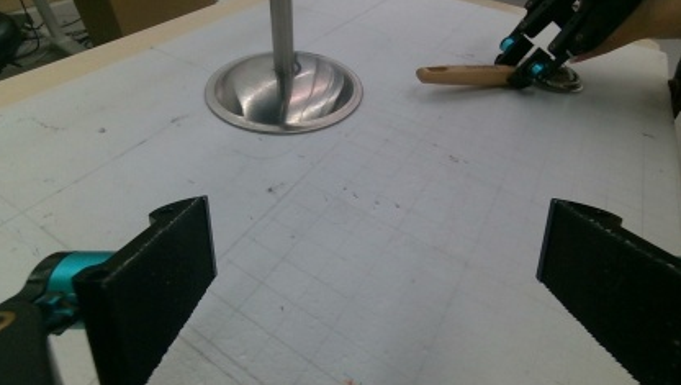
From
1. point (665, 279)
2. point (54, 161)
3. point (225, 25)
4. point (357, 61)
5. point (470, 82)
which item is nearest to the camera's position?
point (665, 279)

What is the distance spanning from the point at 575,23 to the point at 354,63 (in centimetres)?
21.0

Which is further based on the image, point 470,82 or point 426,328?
point 470,82

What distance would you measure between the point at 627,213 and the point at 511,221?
0.304 ft

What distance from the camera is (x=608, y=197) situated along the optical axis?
26.7 cm

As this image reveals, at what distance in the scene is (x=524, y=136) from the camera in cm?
31.5

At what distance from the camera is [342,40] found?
43.1 centimetres

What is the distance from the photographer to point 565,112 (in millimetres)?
349

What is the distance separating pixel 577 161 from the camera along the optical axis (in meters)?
0.295

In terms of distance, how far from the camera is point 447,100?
349 mm

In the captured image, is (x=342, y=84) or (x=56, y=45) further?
(x=56, y=45)

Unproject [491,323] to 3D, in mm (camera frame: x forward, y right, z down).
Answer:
(192, 82, 71)

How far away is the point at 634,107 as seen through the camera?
364 millimetres

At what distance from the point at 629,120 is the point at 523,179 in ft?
0.559

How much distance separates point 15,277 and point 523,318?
279mm

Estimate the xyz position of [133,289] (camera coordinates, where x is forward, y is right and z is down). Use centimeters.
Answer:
(6.3, -3.7, 1.7)

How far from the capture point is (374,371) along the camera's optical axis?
17.1 centimetres

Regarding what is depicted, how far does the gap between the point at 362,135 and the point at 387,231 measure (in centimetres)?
10.3

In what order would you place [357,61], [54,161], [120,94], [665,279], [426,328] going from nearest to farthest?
[665,279]
[426,328]
[54,161]
[120,94]
[357,61]

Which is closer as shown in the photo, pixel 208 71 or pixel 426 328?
pixel 426 328

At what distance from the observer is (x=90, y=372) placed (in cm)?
16.3

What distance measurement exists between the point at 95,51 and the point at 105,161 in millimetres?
197

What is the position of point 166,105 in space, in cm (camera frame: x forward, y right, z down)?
(31.5, -15.5, -7.7)
